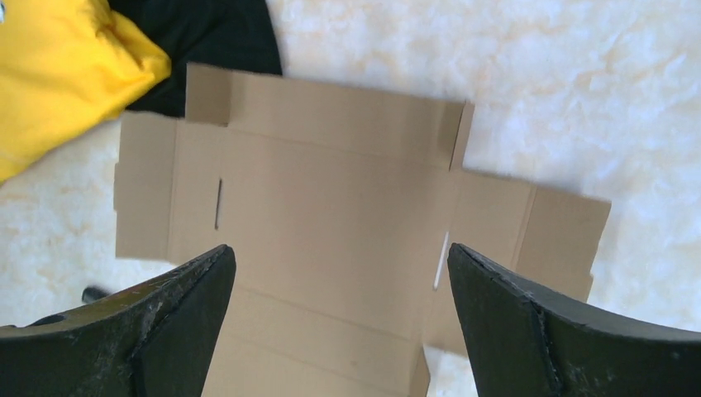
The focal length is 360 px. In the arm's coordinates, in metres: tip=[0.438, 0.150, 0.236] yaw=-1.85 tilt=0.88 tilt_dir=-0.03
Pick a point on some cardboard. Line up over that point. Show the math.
Cardboard: at (305, 173)
Where the gripper would land: (407, 217)
Error right in the image ≈ -0.110 m
Error up in the image ≈ 0.045 m
Image right, in the arm's axes = (cos(yaw), sin(yaw)) = (cos(-1.85), sin(-1.85)) = (-0.276, -0.961)
Image up, in the arm's axes = (-sin(yaw), cos(yaw)) = (0.961, -0.276)
Move = error right · image right + error up · image up = -0.110 · (-0.276, -0.961) + 0.045 · (0.961, -0.276) = (0.074, 0.093) m
Goal = tip + move = (0.438, 0.150) + (0.074, 0.093) = (0.512, 0.243) m
Length of the move = √(0.074² + 0.093²) = 0.119 m
Lined up before the move (within 0.02 m)? 0.119 ≥ 0.02, so no
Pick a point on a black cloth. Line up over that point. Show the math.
Black cloth: at (212, 32)
Where the gripper would land: (407, 217)
Error right in the image ≈ -0.210 m
Error up in the image ≈ 0.200 m
Image right, in the arm's axes = (cos(yaw), sin(yaw)) = (cos(-1.85), sin(-1.85)) = (-0.276, -0.961)
Image up, in the arm's axes = (-sin(yaw), cos(yaw)) = (0.961, -0.276)
Move = error right · image right + error up · image up = -0.210 · (-0.276, -0.961) + 0.200 · (0.961, -0.276) = (0.250, 0.147) m
Goal = tip + move = (0.438, 0.150) + (0.250, 0.147) = (0.688, 0.297) m
Length of the move = √(0.250² + 0.147²) = 0.290 m
Lined up before the move (within 0.02 m)? 0.290 ≥ 0.02, so no
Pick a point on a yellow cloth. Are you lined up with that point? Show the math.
Yellow cloth: at (81, 62)
Where the gripper would land: (407, 217)
Error right in the image ≈ -0.364 m
Error up in the image ≈ 0.172 m
Image right, in the arm's axes = (cos(yaw), sin(yaw)) = (cos(-1.85), sin(-1.85)) = (-0.276, -0.961)
Image up, in the arm's axes = (-sin(yaw), cos(yaw)) = (0.961, -0.276)
Move = error right · image right + error up · image up = -0.364 · (-0.276, -0.961) + 0.172 · (0.961, -0.276) = (0.266, 0.302) m
Goal = tip + move = (0.438, 0.150) + (0.266, 0.302) = (0.704, 0.452) m
Length of the move = √(0.266² + 0.302²) = 0.402 m
Lined up (within 0.02 m)? 0.402 ≥ 0.02, so no
